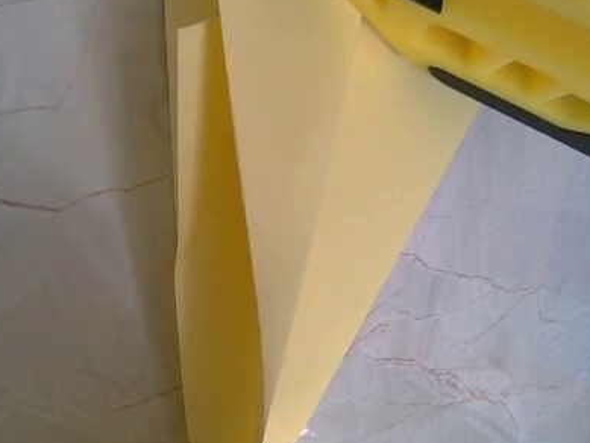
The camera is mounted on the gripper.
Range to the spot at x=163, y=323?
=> 8.6 centimeters.
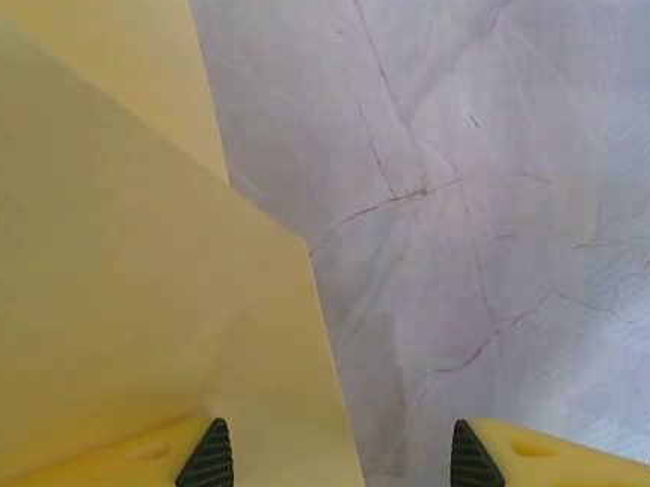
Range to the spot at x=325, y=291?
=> 11.0 centimeters.
